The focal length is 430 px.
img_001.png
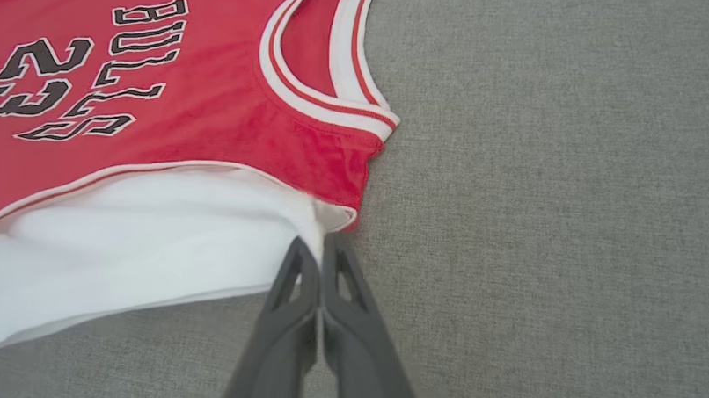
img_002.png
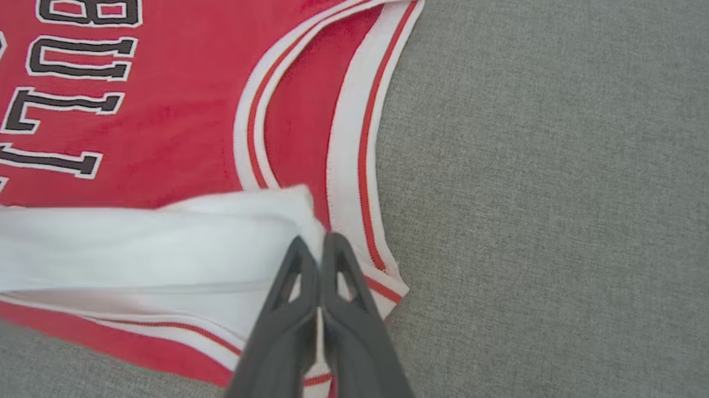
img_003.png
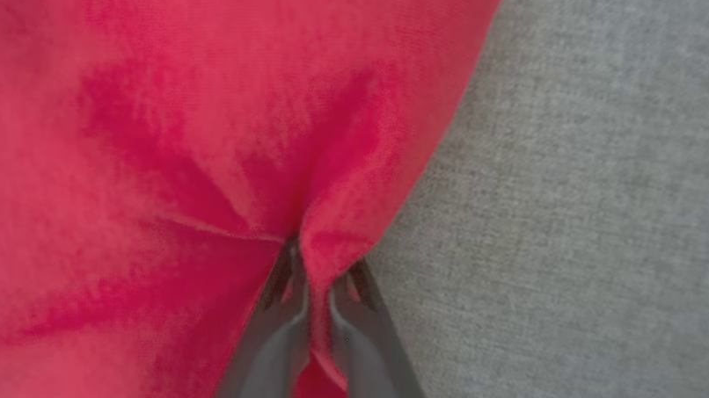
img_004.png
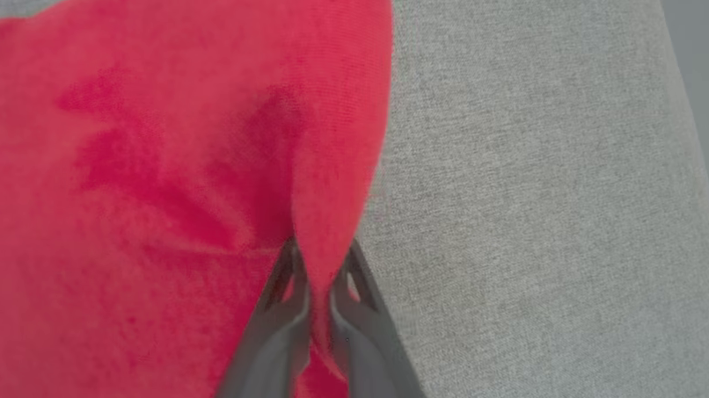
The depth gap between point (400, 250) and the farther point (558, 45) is 0.039 meters.
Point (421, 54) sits 0.187 meters from the camera.
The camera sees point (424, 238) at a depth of 0.175 meters.
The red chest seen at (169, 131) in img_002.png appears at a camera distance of 0.196 meters.
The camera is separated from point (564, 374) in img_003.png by 0.094 meters.
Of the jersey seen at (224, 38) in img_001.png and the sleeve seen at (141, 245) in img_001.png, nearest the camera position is the sleeve.
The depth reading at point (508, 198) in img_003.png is 0.091 meters.
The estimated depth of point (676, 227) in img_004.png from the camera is 0.218 meters.
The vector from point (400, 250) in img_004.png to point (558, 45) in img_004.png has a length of 0.129 meters.
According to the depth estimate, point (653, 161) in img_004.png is 0.219 meters from the camera.
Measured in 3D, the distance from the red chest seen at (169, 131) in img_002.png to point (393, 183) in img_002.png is 0.105 meters.
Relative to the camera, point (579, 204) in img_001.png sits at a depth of 0.198 meters.
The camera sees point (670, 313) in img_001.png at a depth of 0.174 meters.
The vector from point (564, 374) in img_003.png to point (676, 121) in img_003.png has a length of 0.056 meters.
